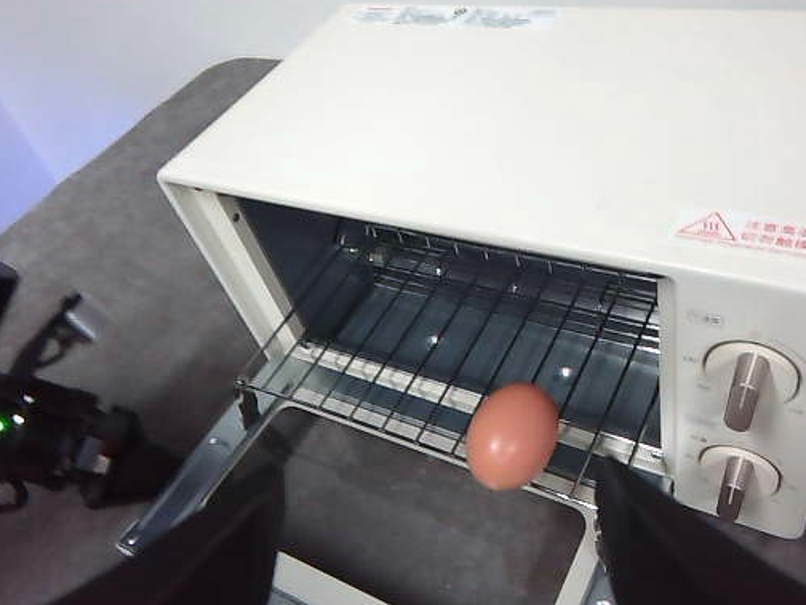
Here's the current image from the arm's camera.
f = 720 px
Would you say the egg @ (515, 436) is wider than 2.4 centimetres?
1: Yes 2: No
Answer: 1
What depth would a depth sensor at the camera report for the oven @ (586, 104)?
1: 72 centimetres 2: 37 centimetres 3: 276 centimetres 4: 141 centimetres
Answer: 2
